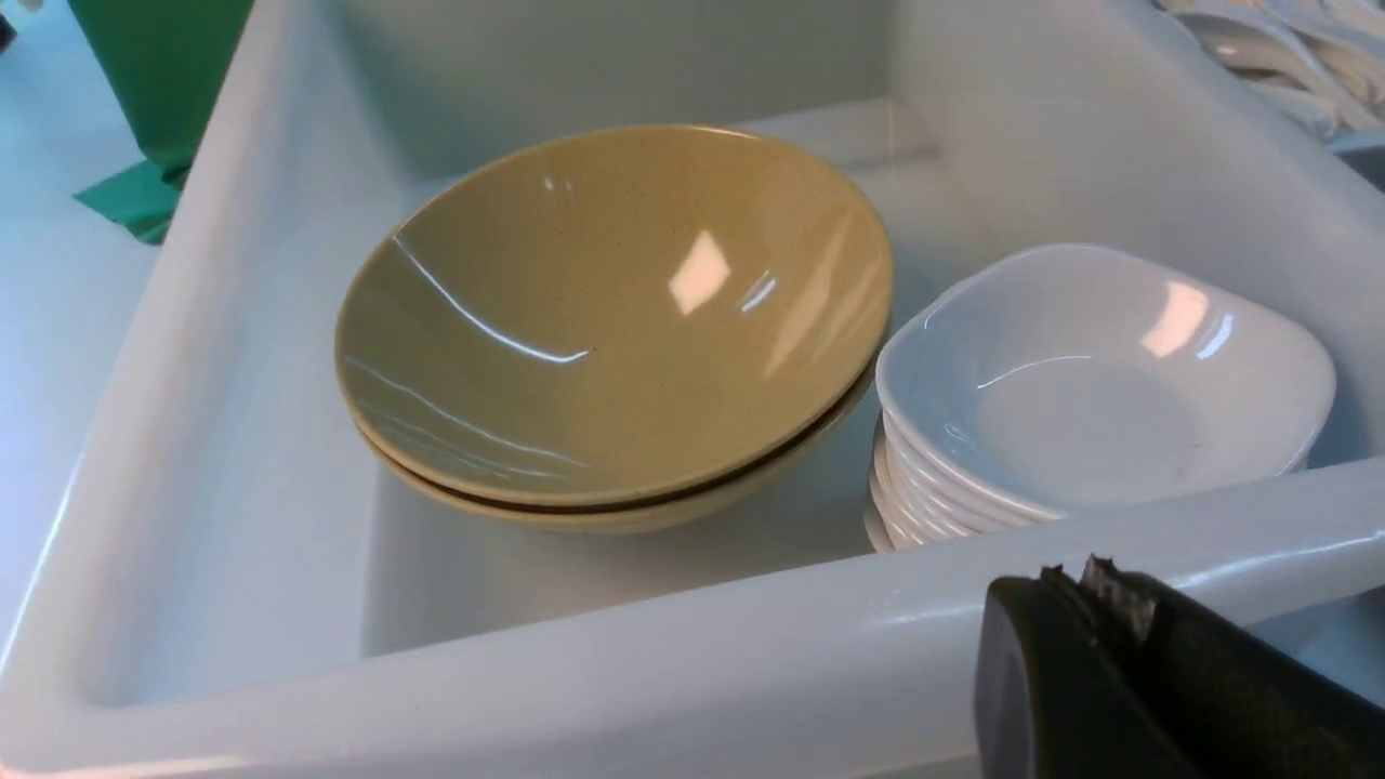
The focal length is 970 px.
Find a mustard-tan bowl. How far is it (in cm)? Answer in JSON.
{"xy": [612, 317], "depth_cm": 46.3}
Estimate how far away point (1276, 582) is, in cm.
21.5
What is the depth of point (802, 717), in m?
0.084
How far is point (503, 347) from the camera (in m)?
0.443
